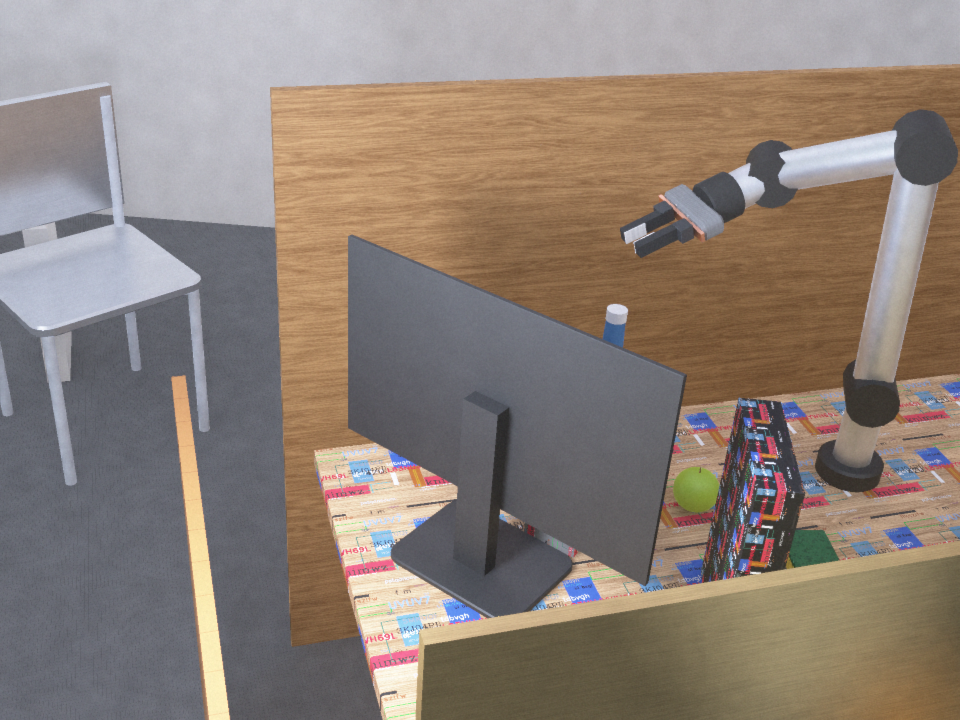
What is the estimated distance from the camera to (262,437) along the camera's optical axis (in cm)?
308.3

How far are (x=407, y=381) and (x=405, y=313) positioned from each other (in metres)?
0.104

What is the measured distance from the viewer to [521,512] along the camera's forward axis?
1.516 m

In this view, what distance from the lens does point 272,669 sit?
7.859 ft

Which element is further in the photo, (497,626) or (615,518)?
(615,518)

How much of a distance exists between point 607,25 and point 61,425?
6.991 ft

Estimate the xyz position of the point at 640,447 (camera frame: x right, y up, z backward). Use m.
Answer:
(0.189, -0.103, -1.343)

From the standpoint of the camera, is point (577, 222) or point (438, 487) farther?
point (577, 222)

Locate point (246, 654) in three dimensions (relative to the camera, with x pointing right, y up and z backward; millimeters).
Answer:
(-496, -626, -2426)

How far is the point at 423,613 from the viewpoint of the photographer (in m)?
1.521

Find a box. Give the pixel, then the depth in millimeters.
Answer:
(755,496), 1312 millimeters

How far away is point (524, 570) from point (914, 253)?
2.315ft

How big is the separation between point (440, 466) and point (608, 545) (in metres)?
0.273

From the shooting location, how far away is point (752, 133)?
2.094 meters

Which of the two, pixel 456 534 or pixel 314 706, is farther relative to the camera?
pixel 314 706

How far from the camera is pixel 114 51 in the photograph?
12.661ft

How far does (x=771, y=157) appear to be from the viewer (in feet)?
5.599

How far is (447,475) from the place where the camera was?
5.182ft
